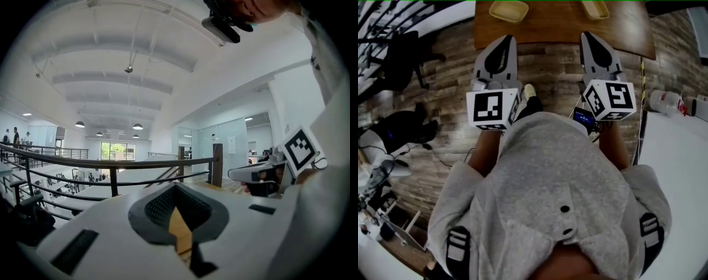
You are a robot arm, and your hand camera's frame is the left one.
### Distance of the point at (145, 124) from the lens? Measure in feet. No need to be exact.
21

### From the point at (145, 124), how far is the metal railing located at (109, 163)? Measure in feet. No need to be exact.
20

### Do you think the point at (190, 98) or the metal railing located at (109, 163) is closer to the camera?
metal railing located at (109, 163)

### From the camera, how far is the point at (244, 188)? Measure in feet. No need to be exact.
6

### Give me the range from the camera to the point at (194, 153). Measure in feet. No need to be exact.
15

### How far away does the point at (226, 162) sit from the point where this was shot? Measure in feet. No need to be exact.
11

